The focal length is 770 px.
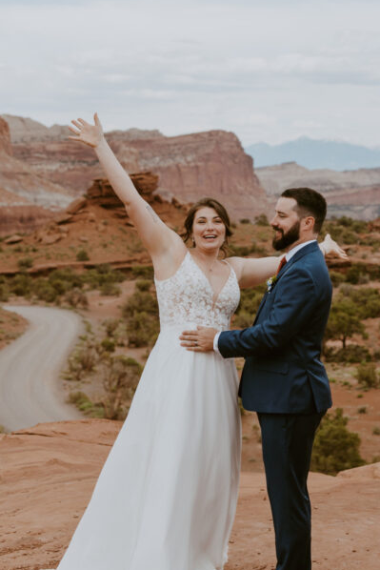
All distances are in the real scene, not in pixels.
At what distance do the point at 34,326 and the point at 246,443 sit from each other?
17.5 meters

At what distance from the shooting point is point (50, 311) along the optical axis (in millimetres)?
35718

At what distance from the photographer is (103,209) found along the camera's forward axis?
5932 cm

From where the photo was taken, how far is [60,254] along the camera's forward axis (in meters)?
52.0

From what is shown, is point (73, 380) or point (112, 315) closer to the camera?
point (73, 380)

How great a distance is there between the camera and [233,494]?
15.4ft

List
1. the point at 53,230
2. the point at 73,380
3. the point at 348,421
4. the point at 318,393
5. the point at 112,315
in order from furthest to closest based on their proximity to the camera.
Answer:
the point at 53,230
the point at 112,315
the point at 73,380
the point at 348,421
the point at 318,393

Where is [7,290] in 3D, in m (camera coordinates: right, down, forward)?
(-9.90, 0.27, 42.42)

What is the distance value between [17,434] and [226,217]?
690cm

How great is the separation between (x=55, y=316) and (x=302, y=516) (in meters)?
29.8

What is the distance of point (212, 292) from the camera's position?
4494 mm

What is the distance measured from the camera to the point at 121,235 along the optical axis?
56628 millimetres

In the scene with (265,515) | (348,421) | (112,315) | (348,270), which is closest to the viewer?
(265,515)

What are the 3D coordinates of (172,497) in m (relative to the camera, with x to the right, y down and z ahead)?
(-0.09, 1.14, 4.23)

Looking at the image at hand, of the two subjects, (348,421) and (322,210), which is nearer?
(322,210)

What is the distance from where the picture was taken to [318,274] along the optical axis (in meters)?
4.10

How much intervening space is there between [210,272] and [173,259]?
0.76 ft

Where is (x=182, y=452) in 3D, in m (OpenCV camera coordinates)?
(-0.04, 0.91, 4.27)

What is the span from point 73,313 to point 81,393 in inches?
628

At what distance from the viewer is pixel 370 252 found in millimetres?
50200

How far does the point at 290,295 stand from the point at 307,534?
4.45 feet

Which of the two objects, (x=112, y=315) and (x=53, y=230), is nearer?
(x=112, y=315)

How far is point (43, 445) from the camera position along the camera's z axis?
9877 millimetres
